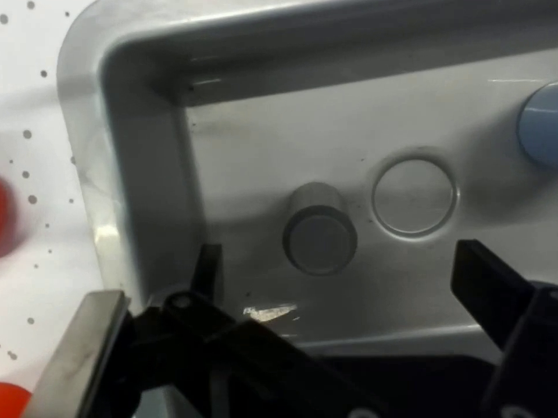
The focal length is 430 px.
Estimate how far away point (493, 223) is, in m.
0.198
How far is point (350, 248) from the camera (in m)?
0.144
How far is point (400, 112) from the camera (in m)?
0.191
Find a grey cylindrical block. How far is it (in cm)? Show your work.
Location: (321, 238)
Edge pixels: (287, 222), (357, 237)
Size in the image = √((357 - 287)² + (237 - 222)²) = 72 px
Physical size ≈ 2.4 cm
Distance = focal length · physical size / size in the image = 430 · 2.4 / 72 = 14.3 cm
